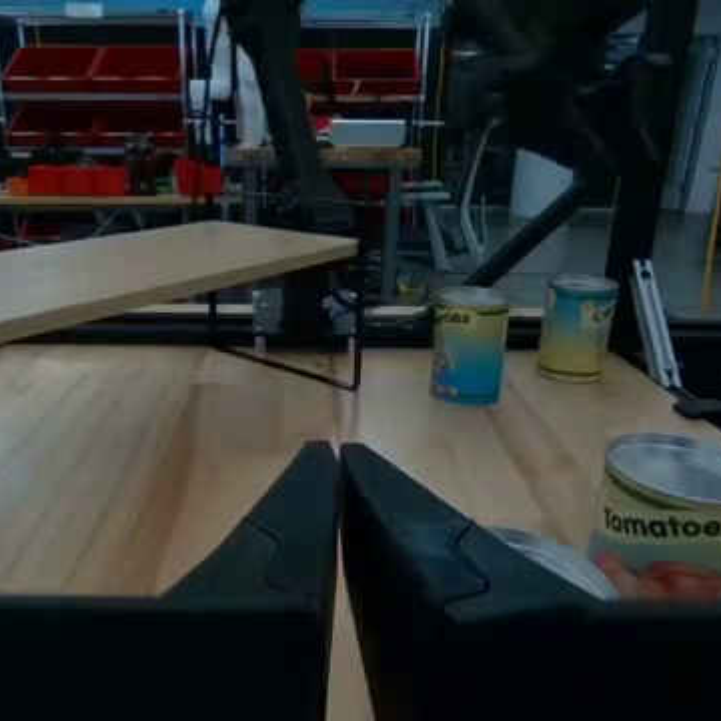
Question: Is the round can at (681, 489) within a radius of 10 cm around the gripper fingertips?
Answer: no

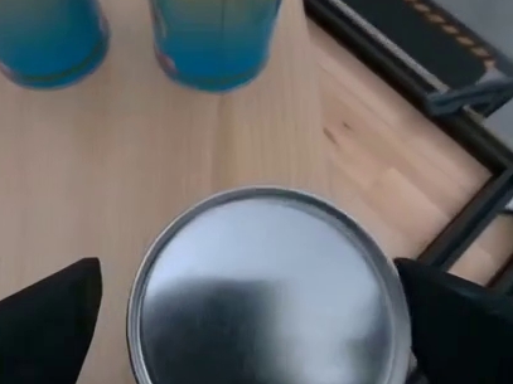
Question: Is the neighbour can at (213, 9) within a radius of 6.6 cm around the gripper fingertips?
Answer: no

